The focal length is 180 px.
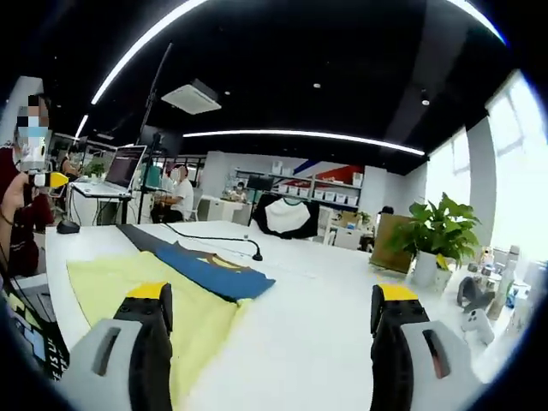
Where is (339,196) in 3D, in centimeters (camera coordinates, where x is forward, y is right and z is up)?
(489.3, 190.7, 23.2)

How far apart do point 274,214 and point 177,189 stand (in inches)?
65.70

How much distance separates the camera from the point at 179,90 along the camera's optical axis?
233.5 centimetres

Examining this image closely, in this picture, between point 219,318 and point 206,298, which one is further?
point 206,298

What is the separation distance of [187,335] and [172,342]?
2.7 centimetres

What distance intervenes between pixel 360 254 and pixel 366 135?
347.0 centimetres

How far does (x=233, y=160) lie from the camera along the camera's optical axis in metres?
5.85

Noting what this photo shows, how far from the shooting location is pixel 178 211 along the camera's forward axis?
224.3cm

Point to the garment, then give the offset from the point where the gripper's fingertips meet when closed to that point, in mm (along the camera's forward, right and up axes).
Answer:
(199, 309), offset (129, -139, -127)

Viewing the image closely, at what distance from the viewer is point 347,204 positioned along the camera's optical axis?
15.714 ft

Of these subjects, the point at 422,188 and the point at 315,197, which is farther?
the point at 315,197

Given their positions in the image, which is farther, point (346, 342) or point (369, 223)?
point (369, 223)

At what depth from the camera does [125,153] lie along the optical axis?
726 mm

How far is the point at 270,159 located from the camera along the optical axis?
5.54 metres

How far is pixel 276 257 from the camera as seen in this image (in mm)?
680

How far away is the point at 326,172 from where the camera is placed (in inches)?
203.81

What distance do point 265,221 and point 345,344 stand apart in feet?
3.48

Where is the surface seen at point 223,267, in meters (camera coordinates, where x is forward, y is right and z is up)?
(0.469, -0.135, -0.175)
